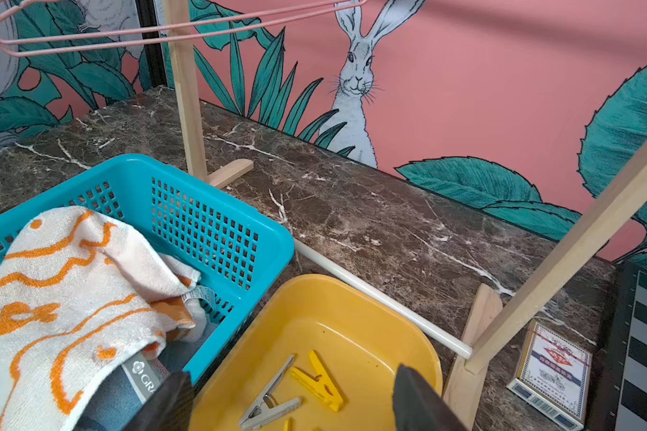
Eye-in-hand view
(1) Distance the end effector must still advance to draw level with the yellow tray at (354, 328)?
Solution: 7.5in
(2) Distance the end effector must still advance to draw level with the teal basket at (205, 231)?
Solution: 10.4in
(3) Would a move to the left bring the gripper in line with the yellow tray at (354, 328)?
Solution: nope
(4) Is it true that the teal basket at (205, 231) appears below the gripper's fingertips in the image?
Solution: nope
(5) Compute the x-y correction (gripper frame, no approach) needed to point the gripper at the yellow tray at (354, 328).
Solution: right: 2.8in and down: 7.1in
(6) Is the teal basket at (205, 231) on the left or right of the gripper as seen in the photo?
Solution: left
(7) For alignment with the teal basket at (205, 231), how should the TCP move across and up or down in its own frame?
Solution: left: 4.0in and down: 4.4in
